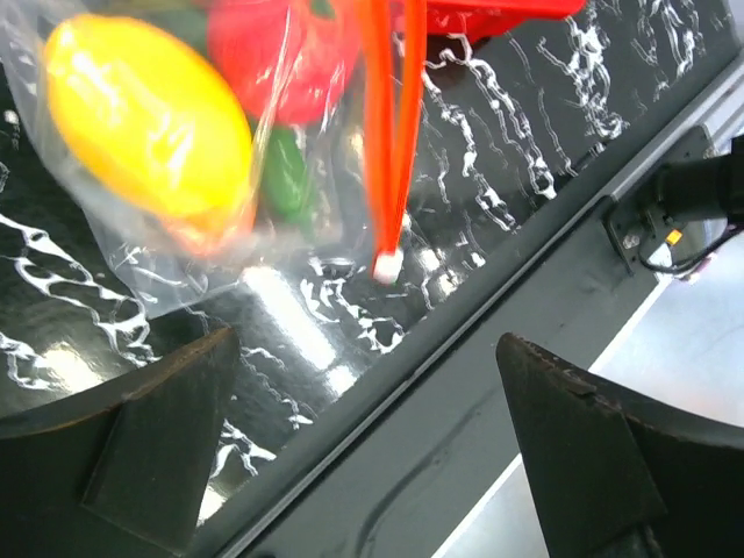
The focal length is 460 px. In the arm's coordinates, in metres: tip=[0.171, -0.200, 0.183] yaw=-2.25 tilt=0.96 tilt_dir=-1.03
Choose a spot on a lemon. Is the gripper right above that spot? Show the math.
Lemon: pixel (145, 116)
Spot straight below the gripper: (256, 314)
Gap right in the image ~ -0.068 m
Gap up in the image ~ 0.084 m
Image right, in the arm's axes = (cos(yaw), sin(yaw)) = (cos(-2.25), sin(-2.25)) = (-0.628, -0.778)
Image up, in the arm's axes = (-sin(yaw), cos(yaw)) = (0.778, -0.628)
Move = gap right * image right + gap up * image up = -0.068 * (-0.628, -0.778) + 0.084 * (0.778, -0.628) = (0.108, 0.000) m
New position = tip + move = (0.171, -0.200) + (0.108, 0.000) = (0.279, -0.200) m
Distance to move = sqrt(0.108**2 + 0.000**2) = 0.108 m
Lined up (within 0.02 m)? 0.108 >= 0.02, so no
